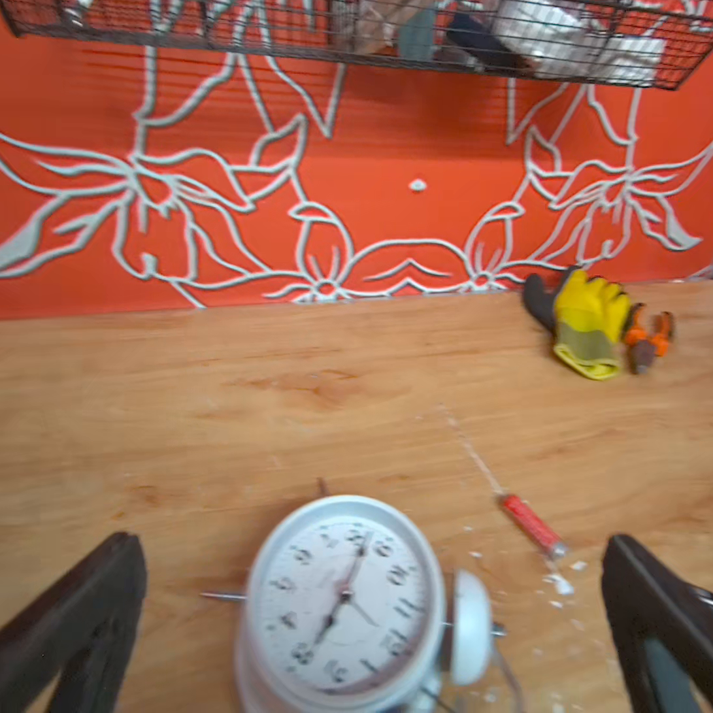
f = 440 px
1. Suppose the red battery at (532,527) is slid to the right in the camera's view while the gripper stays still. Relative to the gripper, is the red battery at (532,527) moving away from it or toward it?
away from it
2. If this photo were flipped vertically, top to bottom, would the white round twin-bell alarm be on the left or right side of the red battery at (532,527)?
left
